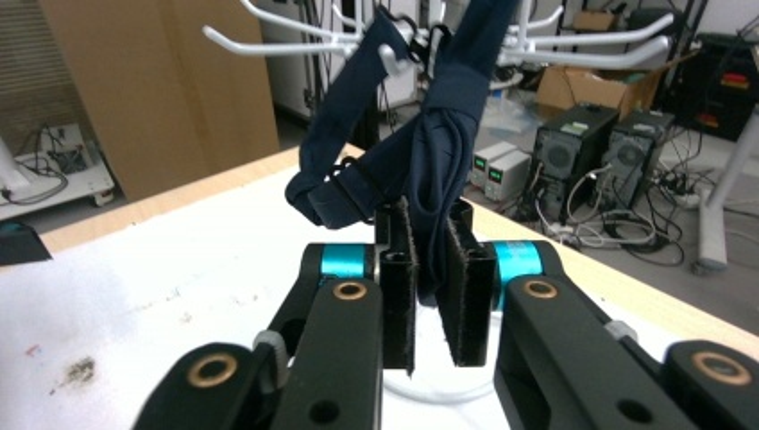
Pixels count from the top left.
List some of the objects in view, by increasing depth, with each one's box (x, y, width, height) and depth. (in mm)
1. black speaker: [532, 104, 87, 118], 1397 mm
2. black speaker: [594, 111, 81, 99], 1441 mm
3. brown cardboard panel: [41, 0, 236, 199], 1648 mm
4. white power supply: [485, 150, 45, 51], 1661 mm
5. white power supply: [469, 142, 48, 46], 1717 mm
6. black storage case: [666, 34, 93, 108], 2178 mm
7. brown cardboard panel: [569, 72, 61, 37], 2313 mm
8. cardboard box: [537, 57, 150, 61], 2457 mm
9. brown cardboard panel: [537, 66, 39, 43], 2498 mm
10. cardboard box: [573, 11, 45, 21], 2657 mm

